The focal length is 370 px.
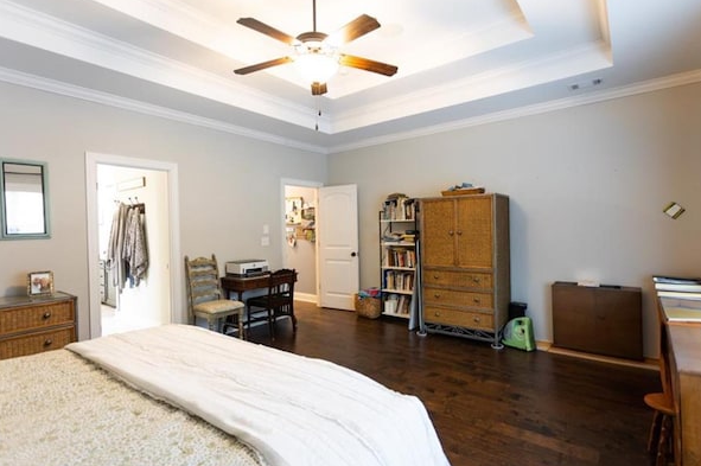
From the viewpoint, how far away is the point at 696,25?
2.55 metres

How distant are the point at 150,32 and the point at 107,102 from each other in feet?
3.84

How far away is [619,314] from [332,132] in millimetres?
4032

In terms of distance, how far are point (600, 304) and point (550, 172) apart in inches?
59.2

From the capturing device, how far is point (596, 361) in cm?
359

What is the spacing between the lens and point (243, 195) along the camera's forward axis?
4930 millimetres

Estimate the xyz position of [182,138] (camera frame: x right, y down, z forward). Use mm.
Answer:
(-1942, -1095, 4310)

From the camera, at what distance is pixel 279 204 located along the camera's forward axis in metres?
5.39

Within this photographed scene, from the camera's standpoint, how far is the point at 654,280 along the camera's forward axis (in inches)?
128

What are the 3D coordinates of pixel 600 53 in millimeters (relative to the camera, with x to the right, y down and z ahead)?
(2204, -1576, 3211)

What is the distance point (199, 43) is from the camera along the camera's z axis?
3097mm

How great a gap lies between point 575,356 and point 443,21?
3.48 metres

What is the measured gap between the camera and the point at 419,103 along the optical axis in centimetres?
439

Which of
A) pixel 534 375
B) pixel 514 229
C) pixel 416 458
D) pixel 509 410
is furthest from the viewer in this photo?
pixel 514 229

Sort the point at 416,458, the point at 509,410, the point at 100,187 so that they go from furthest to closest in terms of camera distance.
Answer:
the point at 100,187, the point at 509,410, the point at 416,458

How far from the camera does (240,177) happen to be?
193 inches

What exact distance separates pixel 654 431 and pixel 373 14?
11.6 ft

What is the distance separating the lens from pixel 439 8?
2.96 metres

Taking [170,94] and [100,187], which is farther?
[100,187]

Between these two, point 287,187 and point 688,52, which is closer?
point 688,52

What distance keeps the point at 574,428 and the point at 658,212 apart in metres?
2.42

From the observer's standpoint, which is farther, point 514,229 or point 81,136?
point 514,229

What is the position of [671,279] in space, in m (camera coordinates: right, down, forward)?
(2.88, 0.41, 3.24)
